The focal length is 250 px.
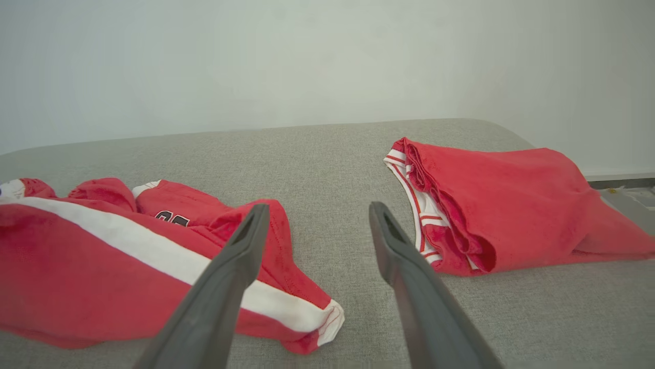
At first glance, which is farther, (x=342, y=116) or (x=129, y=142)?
(x=342, y=116)

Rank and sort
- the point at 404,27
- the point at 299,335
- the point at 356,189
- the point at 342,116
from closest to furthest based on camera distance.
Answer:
1. the point at 299,335
2. the point at 356,189
3. the point at 404,27
4. the point at 342,116

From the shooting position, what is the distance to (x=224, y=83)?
0.573 meters

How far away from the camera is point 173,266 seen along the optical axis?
0.162 metres

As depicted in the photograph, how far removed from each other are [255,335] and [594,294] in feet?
0.856

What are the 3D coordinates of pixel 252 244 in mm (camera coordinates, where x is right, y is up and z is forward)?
(-26, -14, 85)

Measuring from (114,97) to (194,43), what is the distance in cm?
24.8

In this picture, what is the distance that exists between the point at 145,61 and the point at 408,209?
2.108 ft

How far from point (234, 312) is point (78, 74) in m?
0.782

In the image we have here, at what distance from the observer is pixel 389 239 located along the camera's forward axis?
0.088 meters

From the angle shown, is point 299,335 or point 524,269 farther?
point 524,269

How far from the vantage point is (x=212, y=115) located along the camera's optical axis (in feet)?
2.018

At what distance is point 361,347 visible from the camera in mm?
169

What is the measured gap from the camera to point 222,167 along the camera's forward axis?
0.330 meters

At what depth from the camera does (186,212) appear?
0.761ft

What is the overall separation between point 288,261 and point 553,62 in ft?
2.548

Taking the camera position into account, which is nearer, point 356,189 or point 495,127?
point 356,189

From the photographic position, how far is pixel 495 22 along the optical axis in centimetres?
51.6

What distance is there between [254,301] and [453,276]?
0.510ft

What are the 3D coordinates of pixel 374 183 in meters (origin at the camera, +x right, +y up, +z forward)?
(0.054, 0.023, 0.288)

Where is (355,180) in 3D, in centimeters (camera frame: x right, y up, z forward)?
(3.3, 2.8, 29.6)

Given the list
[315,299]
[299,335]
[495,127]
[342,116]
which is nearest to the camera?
[299,335]

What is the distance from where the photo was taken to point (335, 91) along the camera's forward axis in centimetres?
59.5
